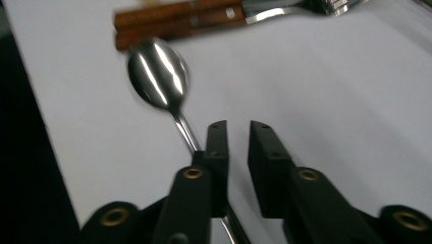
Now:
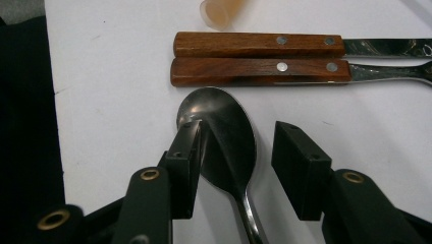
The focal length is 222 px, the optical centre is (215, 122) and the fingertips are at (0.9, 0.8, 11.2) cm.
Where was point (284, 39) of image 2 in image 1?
[195, 2]
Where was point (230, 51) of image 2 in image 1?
[157, 19]
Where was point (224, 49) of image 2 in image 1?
[152, 18]
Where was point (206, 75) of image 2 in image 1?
[141, 39]
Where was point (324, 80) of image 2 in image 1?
[227, 24]
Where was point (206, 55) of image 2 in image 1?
[139, 25]
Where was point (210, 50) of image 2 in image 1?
[141, 21]
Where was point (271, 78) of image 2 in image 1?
[188, 29]
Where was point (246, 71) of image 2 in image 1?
[170, 30]
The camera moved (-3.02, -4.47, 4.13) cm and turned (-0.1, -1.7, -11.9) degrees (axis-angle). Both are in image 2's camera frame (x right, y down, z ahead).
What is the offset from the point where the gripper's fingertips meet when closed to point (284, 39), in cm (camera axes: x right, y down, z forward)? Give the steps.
Match in image 1: (195, 2)
Lens distortion: small
Corrected for the turn = (195, 2) rotated by (0.1, 1.7, 11.9) degrees = (227, 1)
Shift in x = 227 - 284 = -57 px
Pixels from centre = 227 - 215 = 12 px
Depth = (focal length * move right - pixels from centre * move ahead) / shift = (222 * (-3.02) - 12 * 4.13) / (-57) = (-670.44 - 49.56) / (-57) = -720 / (-57) = 12.6 cm
Right of the camera = (x - centre x) * depth / focal length = (284 - 215) * 12.6 / 222 = 3.9 cm
Down from the camera = (y - centre y) * depth / focal length = (39 - 122) * 12.6 / 222 = -4.7 cm
From the fingertips = (right, down, depth) - fingertips = (3.9, -4.7, 12.6) - (0.9, 0.8, 11.2) = (3.0, -5.5, 1.4) cm
If I closed now, would that point be between the fingertips? no
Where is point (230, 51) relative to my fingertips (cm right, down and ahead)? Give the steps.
Match in image 1: (157, 19)
Lens distortion: small
Corrected for the turn = (157, 19) rotated by (0.1, 1.7, 11.9) degrees = (186, 10)
Shift in x = 186 - 230 = -44 px
Pixels from centre = 186 - 215 = -29 px
Depth = (focal length * move right - pixels from centre * move ahead) / shift = (222 * (-3.02) - (-29) * 4.13) / (-44) = (-670.44 - (-119.77)) / (-44) = -550.67 / (-44) = 12.5 cm
Right of the camera = (x - centre x) * depth / focal length = (230 - 215) * 12.5 / 222 = 0.8 cm
Down from the camera = (y - centre y) * depth / focal length = (51 - 122) * 12.5 / 222 = -4.0 cm
From the fingertips = (right, down, depth) - fingertips = (0.8, -4.0, 12.5) - (0.9, 0.8, 11.2) = (-0.1, -4.8, 1.3) cm
If I closed now, would that point be between the fingertips? no
